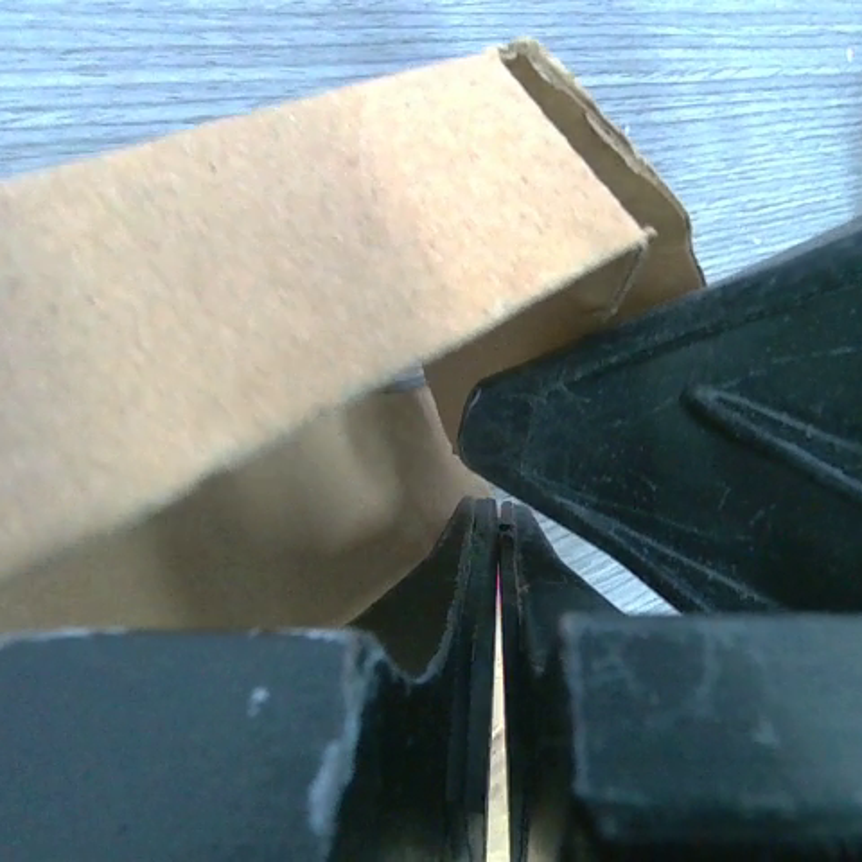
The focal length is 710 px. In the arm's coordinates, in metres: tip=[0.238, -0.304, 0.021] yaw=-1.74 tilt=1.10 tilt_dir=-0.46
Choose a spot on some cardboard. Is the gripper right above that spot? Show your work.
Cardboard: pixel (399, 207)
Going straight down, the gripper lands at: (495, 521)
Offset right in the picture ≈ -0.047 m
Offset up in the picture ≈ 0.032 m
Picture right, in the arm's axes = (cos(yaw), sin(yaw)) = (cos(-1.74), sin(-1.74)) = (-0.168, -0.986)
Picture up, in the arm's axes = (-sin(yaw), cos(yaw)) = (0.986, -0.168)
Move = offset right * picture right + offset up * picture up = -0.047 * (-0.168, -0.986) + 0.032 * (0.986, -0.168) = (0.039, 0.041) m
New position = tip + move = (0.238, -0.304) + (0.039, 0.041) = (0.277, -0.263) m
Length of the move = sqrt(0.039^2 + 0.041^2) = 0.057 m
Lined up (within 0.02 m)? 0.057 >= 0.02, so no
